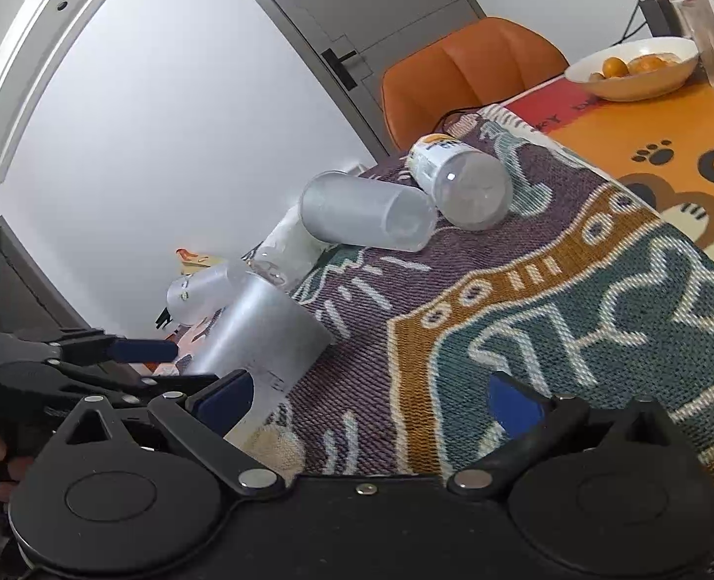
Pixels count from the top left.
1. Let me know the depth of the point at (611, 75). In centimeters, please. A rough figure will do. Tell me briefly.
31 cm from the camera.
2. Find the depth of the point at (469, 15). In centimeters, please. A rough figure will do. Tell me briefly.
That's 134 cm.
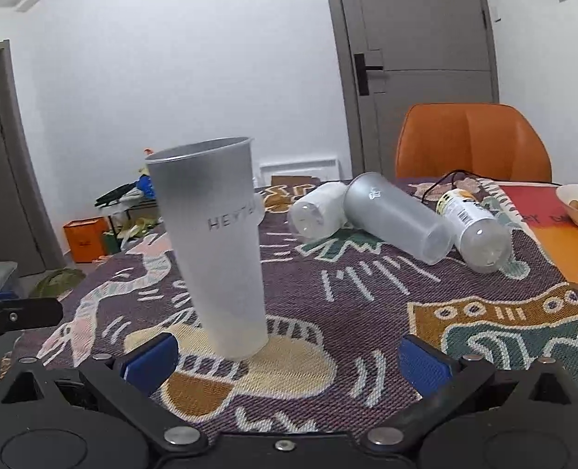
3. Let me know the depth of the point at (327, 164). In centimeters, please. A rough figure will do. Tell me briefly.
193 cm from the camera.
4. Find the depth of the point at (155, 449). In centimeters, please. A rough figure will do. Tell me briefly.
That's 5 cm.
